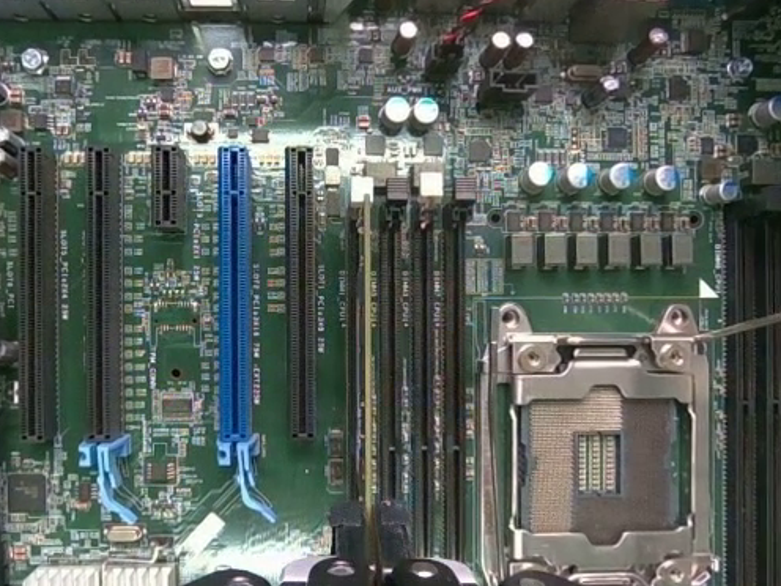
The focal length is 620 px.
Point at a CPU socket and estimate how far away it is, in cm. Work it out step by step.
Position in the image: (608, 408)
Edges: (510, 465), (710, 456)
Size in pixels = √((710 - 510)² + (465 - 456)²) = 200 px
Real size ≈ 6.7 cm
Depth = focal length · real size / size in pixels = 620 · 6.7 / 200 = 20.8 cm
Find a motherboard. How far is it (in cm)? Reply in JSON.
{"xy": [307, 274], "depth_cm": 19.6}
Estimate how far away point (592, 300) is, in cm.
20.1
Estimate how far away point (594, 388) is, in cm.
19.8
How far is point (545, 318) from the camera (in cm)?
20.1
